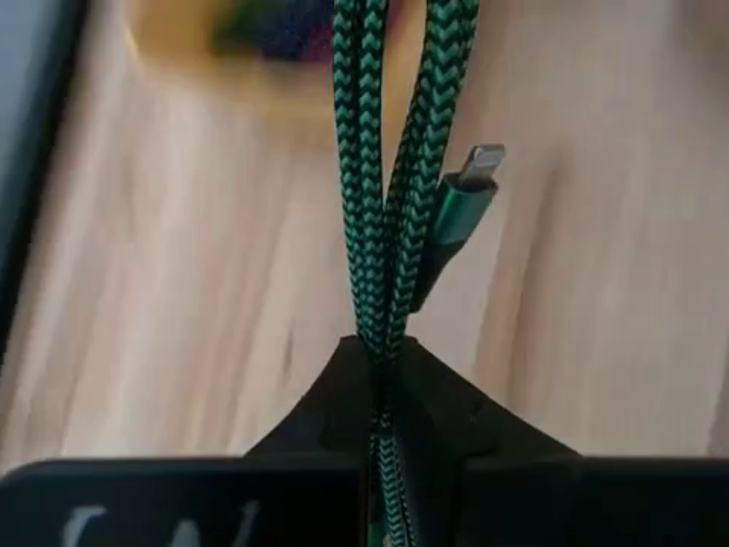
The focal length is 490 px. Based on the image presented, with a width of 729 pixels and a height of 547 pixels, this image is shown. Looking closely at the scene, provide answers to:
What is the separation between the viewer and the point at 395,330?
94mm

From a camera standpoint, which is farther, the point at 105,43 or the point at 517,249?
the point at 105,43

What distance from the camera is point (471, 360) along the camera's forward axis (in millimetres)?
223

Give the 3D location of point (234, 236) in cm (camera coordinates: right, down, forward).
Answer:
(-7.2, -2.1, 26.8)

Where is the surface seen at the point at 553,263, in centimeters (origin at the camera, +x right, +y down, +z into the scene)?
(8.2, -0.4, 21.8)

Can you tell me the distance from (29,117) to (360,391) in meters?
0.340

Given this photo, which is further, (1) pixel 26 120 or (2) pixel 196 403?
(1) pixel 26 120

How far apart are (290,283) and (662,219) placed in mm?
170

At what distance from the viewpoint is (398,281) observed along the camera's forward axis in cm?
9.0

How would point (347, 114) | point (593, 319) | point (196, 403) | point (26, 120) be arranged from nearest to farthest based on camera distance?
point (347, 114) < point (593, 319) < point (196, 403) < point (26, 120)

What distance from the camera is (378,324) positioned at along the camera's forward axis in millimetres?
94

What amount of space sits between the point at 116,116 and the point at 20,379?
7.19 inches

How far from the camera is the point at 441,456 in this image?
0.067 meters

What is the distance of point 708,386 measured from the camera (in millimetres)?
196

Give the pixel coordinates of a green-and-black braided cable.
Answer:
[372, 137]

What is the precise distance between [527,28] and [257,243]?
169mm

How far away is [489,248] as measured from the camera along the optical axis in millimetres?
227

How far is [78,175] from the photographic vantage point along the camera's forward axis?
31.0cm
